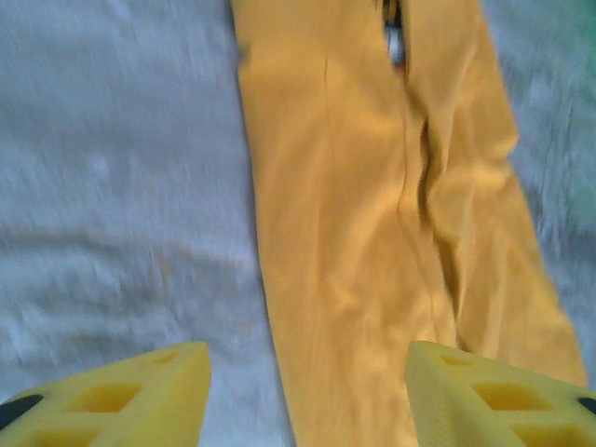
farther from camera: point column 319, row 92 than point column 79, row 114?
Yes
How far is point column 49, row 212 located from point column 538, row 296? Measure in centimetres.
35.1
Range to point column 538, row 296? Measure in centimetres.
30.3
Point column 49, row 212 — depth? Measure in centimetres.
17.4
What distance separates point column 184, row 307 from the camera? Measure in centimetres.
19.3
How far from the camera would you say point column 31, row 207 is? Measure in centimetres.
17.2
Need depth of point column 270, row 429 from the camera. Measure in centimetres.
20.0
